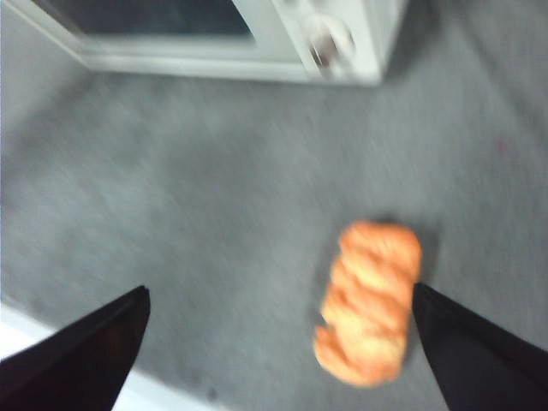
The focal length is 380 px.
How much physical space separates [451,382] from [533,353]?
26 millimetres

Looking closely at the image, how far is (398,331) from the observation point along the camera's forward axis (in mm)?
248

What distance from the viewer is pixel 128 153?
423mm

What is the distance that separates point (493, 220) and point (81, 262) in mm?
378

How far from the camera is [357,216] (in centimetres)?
30.9

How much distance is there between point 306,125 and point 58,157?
30.8cm

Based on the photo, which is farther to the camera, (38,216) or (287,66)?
(38,216)

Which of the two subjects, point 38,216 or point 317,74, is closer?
point 317,74

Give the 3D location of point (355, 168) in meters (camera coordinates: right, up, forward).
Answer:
(0.062, 0.030, 0.321)

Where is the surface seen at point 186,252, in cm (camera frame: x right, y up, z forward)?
(-8.7, -4.5, 35.7)

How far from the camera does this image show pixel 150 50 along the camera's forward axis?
1.280 ft

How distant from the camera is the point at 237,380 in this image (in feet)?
0.99

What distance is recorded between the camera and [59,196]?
17.33 inches

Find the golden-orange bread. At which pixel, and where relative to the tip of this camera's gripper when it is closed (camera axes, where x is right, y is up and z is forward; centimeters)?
[370,302], offset (5.8, -3.5, 13.2)

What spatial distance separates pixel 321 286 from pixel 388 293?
0.203 feet

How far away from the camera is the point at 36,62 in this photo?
543 mm

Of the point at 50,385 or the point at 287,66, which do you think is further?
the point at 287,66

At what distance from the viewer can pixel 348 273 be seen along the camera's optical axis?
27.2 centimetres
